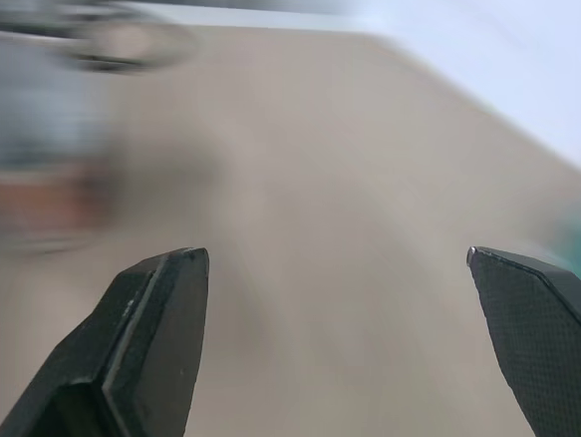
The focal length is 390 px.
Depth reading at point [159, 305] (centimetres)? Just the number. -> 6.7
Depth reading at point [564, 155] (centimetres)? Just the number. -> 50.1
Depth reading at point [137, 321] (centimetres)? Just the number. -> 6.3
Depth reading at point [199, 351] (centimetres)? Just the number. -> 8.8
